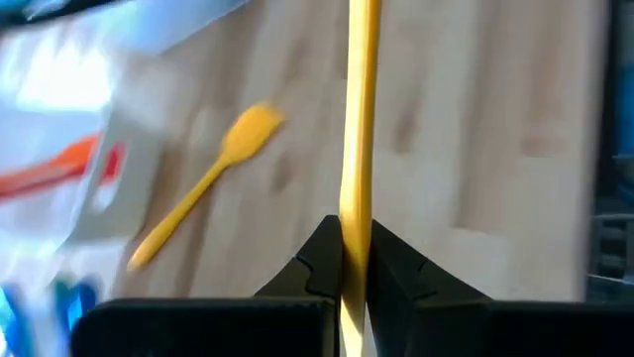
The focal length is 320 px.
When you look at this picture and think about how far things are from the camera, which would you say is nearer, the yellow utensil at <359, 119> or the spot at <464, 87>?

The yellow utensil at <359, 119>.

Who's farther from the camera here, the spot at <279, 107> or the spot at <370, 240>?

The spot at <279, 107>.

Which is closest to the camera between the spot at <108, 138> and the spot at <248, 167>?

The spot at <108, 138>.

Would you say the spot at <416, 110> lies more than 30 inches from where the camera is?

No.

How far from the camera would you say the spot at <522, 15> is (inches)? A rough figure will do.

Around 12 inches.

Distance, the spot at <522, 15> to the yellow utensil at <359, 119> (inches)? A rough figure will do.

Around 12 inches.

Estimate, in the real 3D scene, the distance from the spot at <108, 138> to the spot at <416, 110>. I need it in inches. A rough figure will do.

Around 11 inches.

